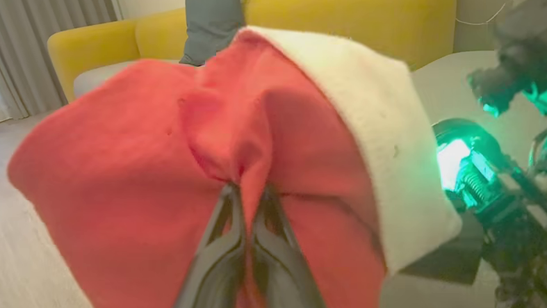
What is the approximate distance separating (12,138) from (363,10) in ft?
8.288

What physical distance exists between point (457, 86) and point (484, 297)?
592 mm

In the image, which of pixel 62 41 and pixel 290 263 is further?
pixel 62 41

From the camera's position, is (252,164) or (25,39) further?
(25,39)

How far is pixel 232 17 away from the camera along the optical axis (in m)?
1.850

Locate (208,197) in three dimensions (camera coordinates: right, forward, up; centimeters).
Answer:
(-2.1, 10.8, -1.4)

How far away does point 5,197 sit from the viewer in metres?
1.484

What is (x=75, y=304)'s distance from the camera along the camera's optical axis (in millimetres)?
847

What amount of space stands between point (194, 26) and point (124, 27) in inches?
41.11

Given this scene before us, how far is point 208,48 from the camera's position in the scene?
1.904m

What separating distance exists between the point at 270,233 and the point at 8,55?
3857 millimetres

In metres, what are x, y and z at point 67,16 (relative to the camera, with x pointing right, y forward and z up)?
(-2.044, 3.234, 1.370)

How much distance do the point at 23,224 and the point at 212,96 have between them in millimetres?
1498

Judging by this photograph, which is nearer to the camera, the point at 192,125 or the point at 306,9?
the point at 192,125

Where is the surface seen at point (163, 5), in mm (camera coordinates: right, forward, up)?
(-979, 2958, 1319)

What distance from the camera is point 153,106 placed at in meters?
0.112

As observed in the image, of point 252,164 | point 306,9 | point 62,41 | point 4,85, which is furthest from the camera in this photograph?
point 4,85

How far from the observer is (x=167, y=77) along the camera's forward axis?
0.117 meters

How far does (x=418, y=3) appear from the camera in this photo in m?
1.324

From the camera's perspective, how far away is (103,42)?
264.1 centimetres

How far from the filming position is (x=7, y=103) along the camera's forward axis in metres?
3.012

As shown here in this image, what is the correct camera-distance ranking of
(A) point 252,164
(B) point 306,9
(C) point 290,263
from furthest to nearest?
(B) point 306,9 > (A) point 252,164 > (C) point 290,263

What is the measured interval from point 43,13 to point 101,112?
3.882 metres
